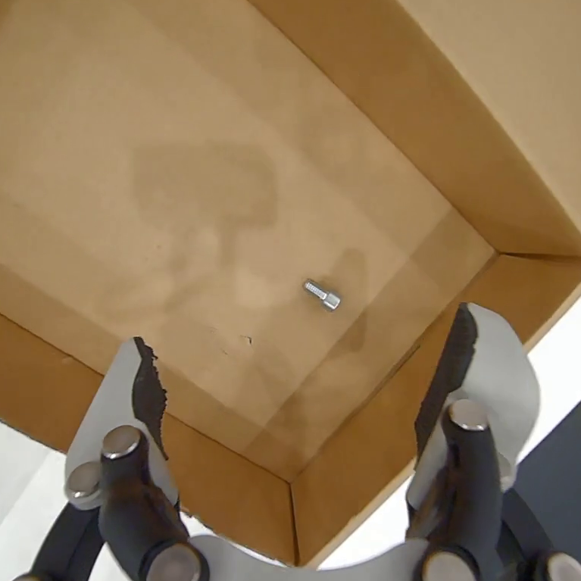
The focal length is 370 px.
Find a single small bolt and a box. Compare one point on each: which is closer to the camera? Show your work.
Single small bolt: pixel (324, 295), depth ≈ 20.8 cm
Box: pixel (78, 133), depth ≈ 17.2 cm
Depths: 17.2 < 20.8
Answer: box
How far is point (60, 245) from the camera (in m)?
0.19
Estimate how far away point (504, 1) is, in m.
0.14
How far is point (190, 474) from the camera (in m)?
0.19
